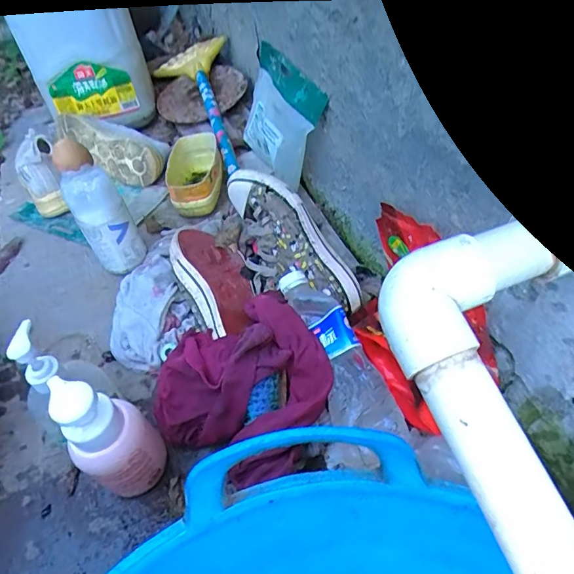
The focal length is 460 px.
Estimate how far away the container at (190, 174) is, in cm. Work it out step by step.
Endpoints: (194, 133), (194, 217)
Physical span ≈ 13.8 cm
Span in the image = 217 - 133 = 84 px
Distance from the camera = focal length × physical span / span in the image = 460 × 13.8 / 84 = 75.6 cm
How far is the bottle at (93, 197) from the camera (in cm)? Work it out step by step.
Endpoints: (60, 139), (132, 270)
Physical span ≈ 19.4 cm
Span in the image = √((132 - 60)² + (270 - 139)²) = 149 px
Distance from the camera = focal length × physical span / span in the image = 460 × 19.4 / 149 = 59.9 cm
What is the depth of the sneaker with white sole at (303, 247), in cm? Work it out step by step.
Endpoints: (246, 169), (348, 312)
Physical span ≈ 21.6 cm
Span in the image = √((348 - 246)² + (312 - 169)²) = 176 px
Distance from the camera = focal length × physical span / span in the image = 460 × 21.6 / 176 = 56.5 cm
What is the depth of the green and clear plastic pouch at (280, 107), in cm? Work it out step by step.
Endpoints: (262, 41), (296, 192)
Physical span ≈ 24.6 cm
Span in the image = √((296 - 262)² + (192 - 41)²) = 155 px
Distance from the camera = focal length × physical span / span in the image = 460 × 24.6 / 155 = 73.0 cm
